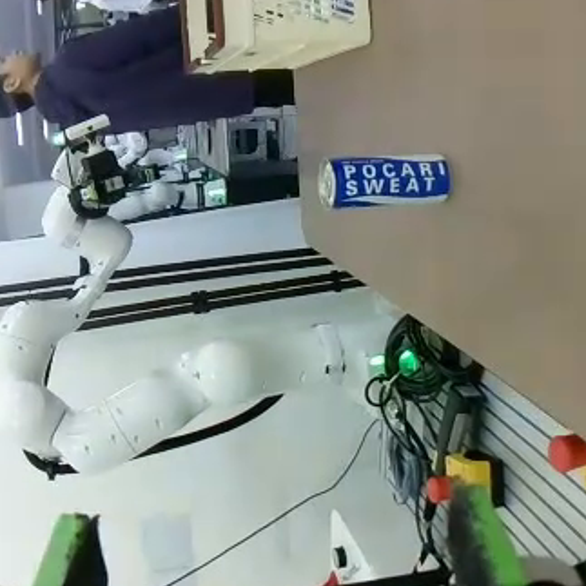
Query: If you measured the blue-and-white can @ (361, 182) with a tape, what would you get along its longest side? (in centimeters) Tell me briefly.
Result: 13.8 centimetres.
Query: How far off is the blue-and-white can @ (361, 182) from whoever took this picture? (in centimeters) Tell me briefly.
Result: Estimated at 64.9 centimetres.
